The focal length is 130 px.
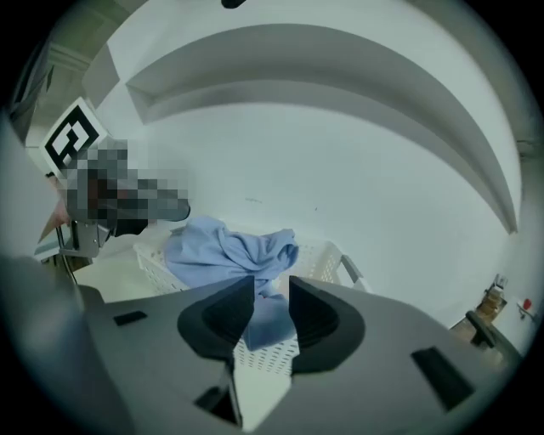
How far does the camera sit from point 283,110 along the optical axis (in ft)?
0.93

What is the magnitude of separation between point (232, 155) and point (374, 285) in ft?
1.94

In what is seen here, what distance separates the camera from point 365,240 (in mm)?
310

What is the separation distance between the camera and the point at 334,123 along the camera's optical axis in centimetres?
27.1

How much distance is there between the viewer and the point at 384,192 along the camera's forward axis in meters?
0.28

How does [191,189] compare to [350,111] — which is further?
[191,189]

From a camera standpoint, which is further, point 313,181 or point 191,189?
point 191,189

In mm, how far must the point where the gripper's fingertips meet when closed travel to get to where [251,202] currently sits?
257

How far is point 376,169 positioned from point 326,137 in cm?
15.9

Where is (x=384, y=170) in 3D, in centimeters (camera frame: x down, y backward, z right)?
(-12.7, -27.1, 30.9)

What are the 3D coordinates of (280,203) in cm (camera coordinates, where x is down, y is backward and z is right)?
(-3.4, -33.0, 2.2)

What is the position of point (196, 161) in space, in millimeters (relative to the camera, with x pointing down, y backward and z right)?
(-168, -343, -229)

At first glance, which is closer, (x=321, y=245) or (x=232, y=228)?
(x=321, y=245)

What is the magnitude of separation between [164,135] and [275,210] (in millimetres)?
491

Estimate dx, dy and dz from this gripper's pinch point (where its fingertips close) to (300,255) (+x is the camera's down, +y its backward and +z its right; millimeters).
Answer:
(45, -207, 81)

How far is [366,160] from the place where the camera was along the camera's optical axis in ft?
0.90

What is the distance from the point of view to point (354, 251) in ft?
1.04

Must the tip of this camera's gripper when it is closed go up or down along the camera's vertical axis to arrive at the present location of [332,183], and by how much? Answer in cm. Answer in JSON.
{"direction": "up", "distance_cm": 13.8}

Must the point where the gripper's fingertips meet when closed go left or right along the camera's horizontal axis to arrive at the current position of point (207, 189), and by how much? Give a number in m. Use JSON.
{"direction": "left", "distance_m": 0.182}

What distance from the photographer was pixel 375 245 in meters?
0.31

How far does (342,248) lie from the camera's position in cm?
32.2

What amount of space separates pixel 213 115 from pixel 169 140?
192 millimetres

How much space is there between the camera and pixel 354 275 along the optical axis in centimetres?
15.8

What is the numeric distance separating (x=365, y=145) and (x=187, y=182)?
0.53 metres

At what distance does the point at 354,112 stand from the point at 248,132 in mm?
295
